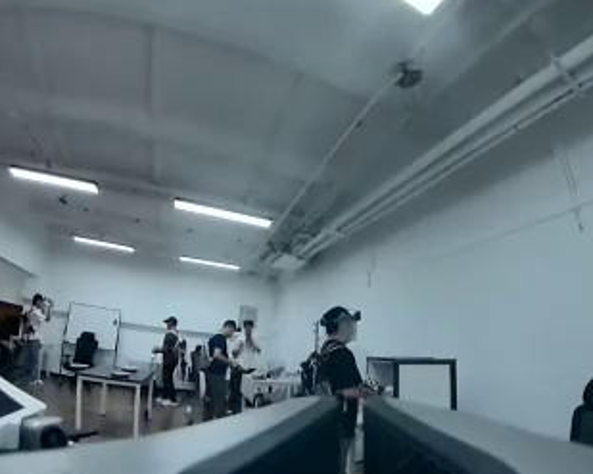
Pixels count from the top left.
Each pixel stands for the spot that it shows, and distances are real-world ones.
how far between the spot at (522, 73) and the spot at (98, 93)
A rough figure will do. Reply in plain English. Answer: The distance is about 4.1 meters.
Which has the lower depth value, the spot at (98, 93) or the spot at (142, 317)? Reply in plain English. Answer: The nearer one is the spot at (98, 93).
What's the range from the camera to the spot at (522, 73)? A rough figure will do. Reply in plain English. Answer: The depth is 1.5 meters.
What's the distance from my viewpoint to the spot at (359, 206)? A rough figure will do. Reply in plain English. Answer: Close to 2.9 meters.
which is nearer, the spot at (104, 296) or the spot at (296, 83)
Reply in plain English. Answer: The spot at (296, 83) is the nearer one.
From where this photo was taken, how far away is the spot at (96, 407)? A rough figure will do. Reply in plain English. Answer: The camera is 3.9 meters from the spot at (96, 407).
